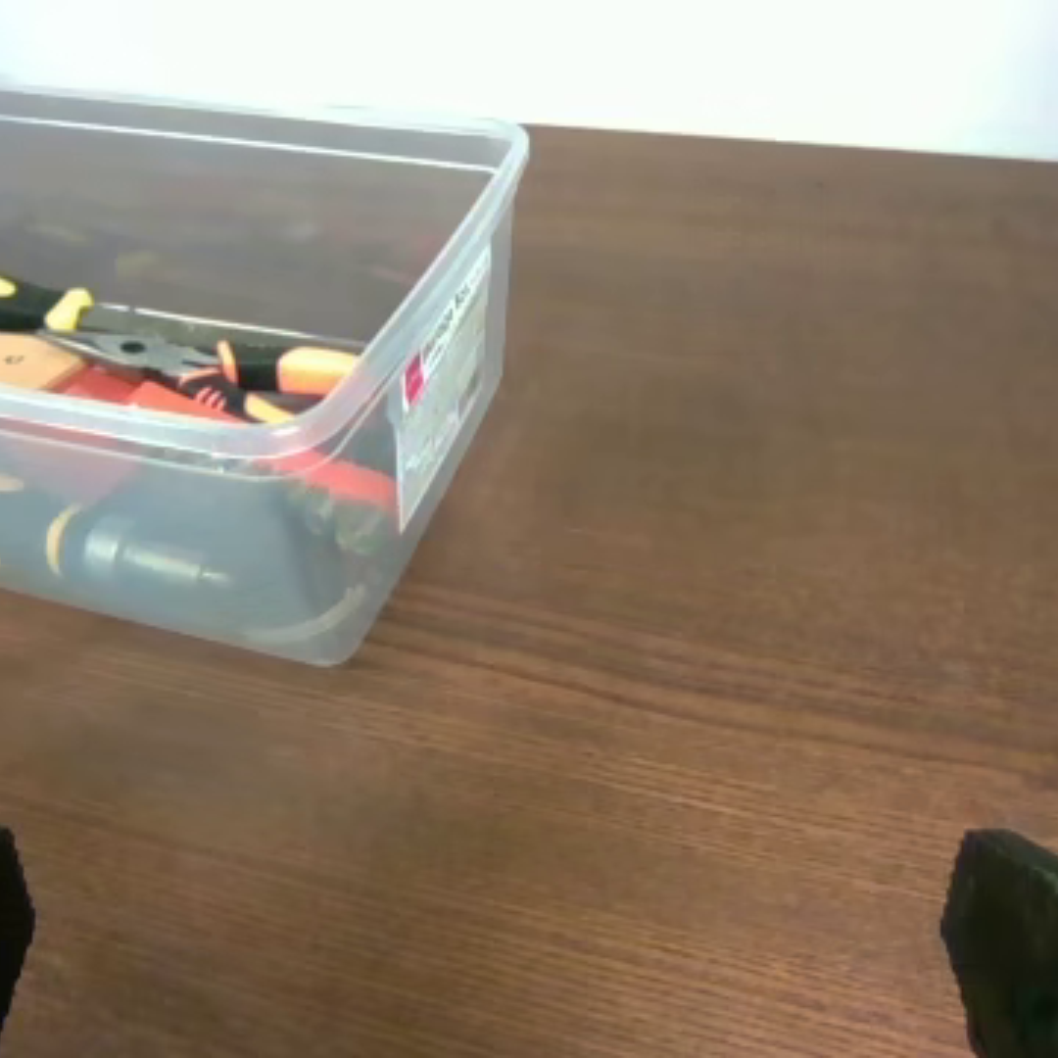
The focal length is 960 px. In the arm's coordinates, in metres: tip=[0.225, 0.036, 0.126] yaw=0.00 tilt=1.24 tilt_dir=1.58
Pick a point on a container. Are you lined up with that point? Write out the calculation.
Container: pixel (254, 218)
Where the gripper would land if it went straight down: below the image
Offset right in the image: about -0.097 m
Offset up in the image: about 0.319 m
Image right, in the arm's axes = (cos(yaw), sin(yaw)) = (cos(0.00), sin(0.00)) = (1.000, 0.000)
Image up, in the arm's axes = (-sin(yaw), cos(yaw)) = (0.000, 1.000)
Move = offset right * image right + offset up * image up = -0.097 * (1.000, 0.000) + 0.319 * (0.000, 1.000) = (-0.097, 0.319) m
New position = tip + move = (0.225, 0.036) + (-0.097, 0.319) = (0.128, 0.355) m
Length of the move = sqrt((-0.097)^2 + 0.319^2) = 0.333 m
Lined up (within 0.02 m)? 0.333 >= 0.02, so no
